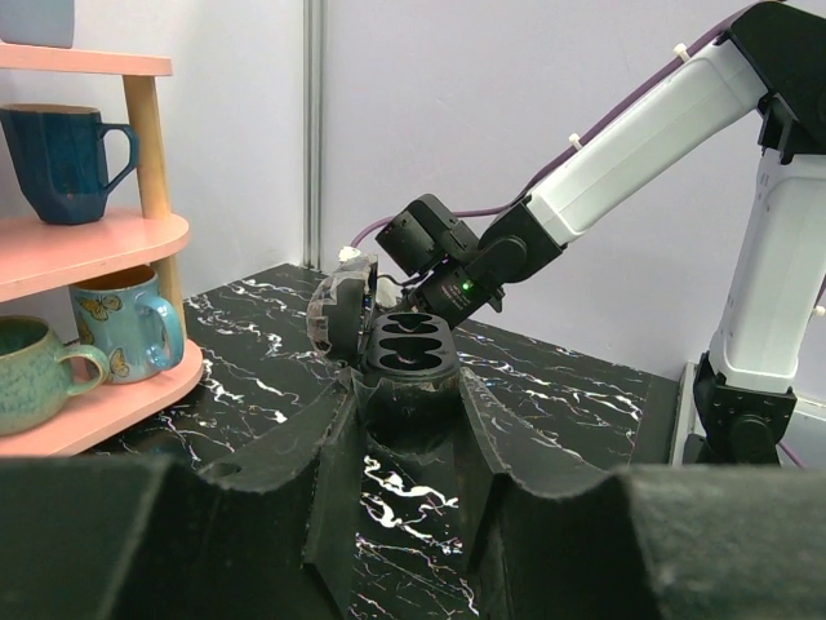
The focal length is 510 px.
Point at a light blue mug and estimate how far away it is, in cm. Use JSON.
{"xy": [124, 317], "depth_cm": 51.8}
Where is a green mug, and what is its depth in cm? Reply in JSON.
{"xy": [35, 367], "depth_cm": 45.2}
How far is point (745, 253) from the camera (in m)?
0.405
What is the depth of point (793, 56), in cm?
31.9
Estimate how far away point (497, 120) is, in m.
0.793
